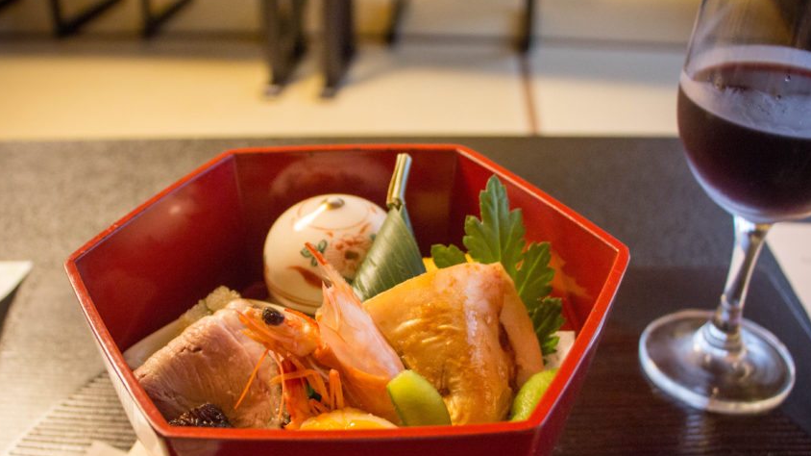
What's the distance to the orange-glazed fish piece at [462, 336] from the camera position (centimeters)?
32.8 cm
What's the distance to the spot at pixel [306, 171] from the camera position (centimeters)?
39.6 cm
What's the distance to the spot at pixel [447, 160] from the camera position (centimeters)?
38.8 cm
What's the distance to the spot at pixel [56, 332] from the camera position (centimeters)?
46.2 cm
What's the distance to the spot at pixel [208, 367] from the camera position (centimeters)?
32.4 cm
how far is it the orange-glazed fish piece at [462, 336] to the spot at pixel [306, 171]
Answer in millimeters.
101 mm
